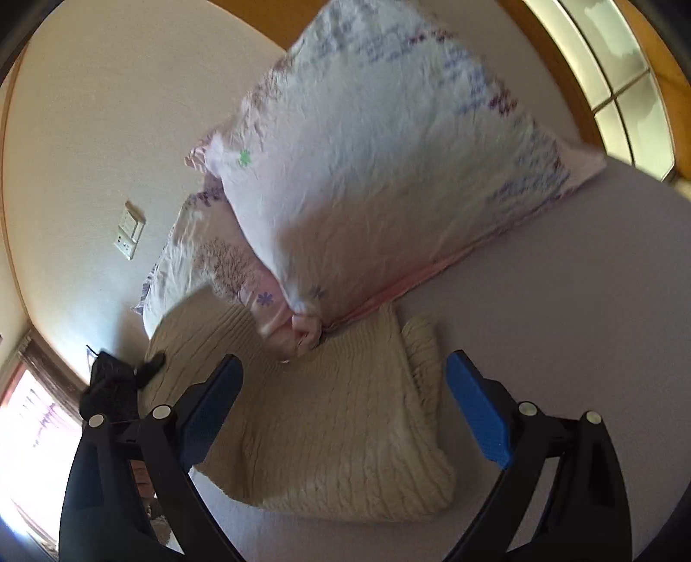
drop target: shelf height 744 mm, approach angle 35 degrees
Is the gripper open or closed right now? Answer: The gripper is open.
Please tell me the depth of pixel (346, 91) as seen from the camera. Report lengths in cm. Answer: 24.0 cm, roughly.
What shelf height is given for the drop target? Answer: 744 mm
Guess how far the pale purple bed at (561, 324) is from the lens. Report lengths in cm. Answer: It's about 14.9 cm away.
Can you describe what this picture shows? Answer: A black gripper with blue pads reaches toward a beige ribbed knit item on a pale purple bed, with flowered pillows behind it and a cream wall with a switch and outlet plate.
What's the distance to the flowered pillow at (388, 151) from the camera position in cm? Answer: 25.4 cm or so.
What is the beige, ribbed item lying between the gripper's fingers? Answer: It looks like a piece of knitted fabric, perhaps a folded garment.
